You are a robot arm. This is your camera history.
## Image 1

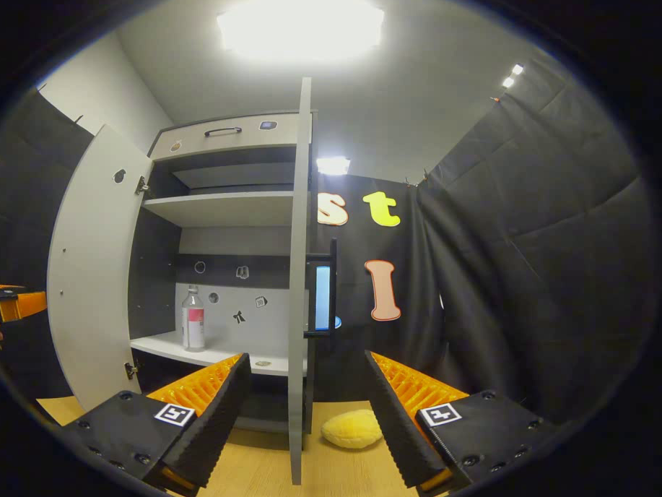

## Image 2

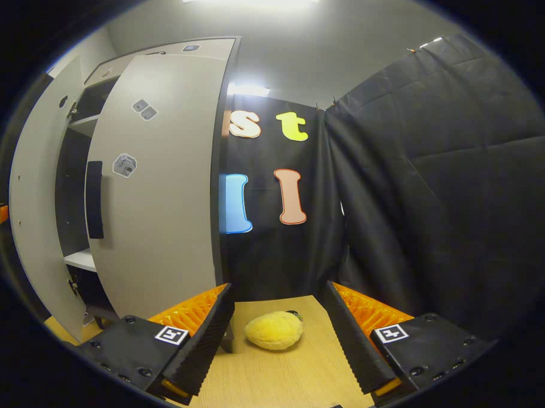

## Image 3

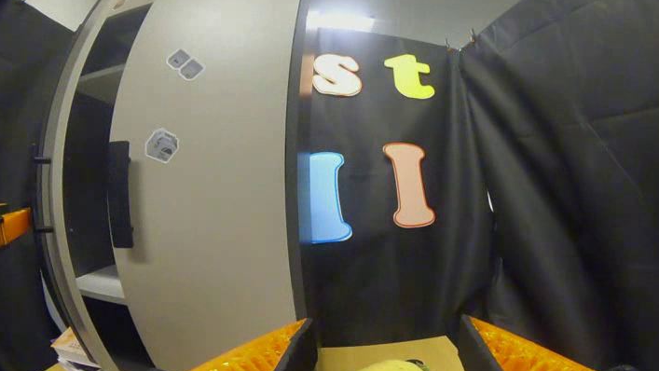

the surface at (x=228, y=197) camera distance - 40cm
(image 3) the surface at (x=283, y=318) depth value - 40cm
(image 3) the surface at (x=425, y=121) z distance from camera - 104cm
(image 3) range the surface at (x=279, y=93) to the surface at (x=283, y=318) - 37cm
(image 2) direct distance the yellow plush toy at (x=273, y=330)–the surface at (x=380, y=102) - 115cm
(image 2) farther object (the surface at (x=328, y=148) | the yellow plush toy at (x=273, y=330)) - the surface at (x=328, y=148)
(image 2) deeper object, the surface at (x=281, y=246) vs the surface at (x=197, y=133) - the surface at (x=281, y=246)
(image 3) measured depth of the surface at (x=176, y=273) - 39cm
